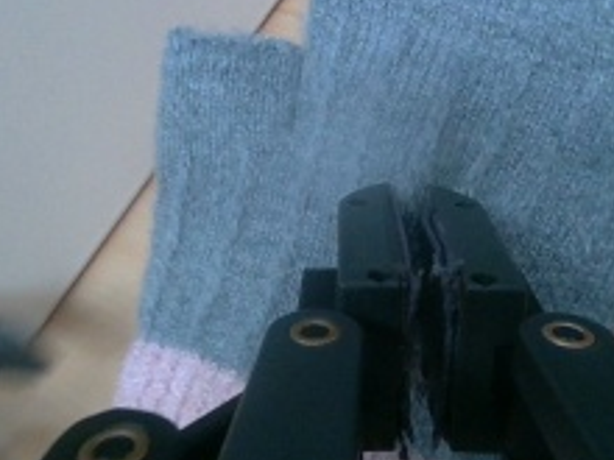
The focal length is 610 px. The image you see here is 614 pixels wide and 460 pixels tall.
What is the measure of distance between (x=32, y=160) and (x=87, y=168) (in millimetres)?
25

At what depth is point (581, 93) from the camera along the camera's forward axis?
3.89 inches

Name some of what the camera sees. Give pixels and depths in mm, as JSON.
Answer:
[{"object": "grey knit glove", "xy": [537, 73], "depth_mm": 102}]

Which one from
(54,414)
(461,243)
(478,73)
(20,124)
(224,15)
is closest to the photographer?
(461,243)

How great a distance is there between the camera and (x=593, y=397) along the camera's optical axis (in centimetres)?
5.8

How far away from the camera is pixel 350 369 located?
0.062 meters

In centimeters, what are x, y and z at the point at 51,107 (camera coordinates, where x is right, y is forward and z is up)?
(-9.2, 22.5, 4.5)

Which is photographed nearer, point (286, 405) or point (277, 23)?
point (286, 405)

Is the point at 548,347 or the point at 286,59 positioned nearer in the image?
the point at 548,347

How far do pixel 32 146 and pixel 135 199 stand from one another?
0.060 m

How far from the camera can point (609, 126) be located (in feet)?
0.318

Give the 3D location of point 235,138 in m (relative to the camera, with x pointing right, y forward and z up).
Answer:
(-0.013, 0.113, 0.017)

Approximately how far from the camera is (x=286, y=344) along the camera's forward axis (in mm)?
67

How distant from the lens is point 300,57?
0.112 m

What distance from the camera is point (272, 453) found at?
0.052 m

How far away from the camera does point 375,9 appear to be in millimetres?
111

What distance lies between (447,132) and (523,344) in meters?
0.047

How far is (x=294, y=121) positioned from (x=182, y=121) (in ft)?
0.073
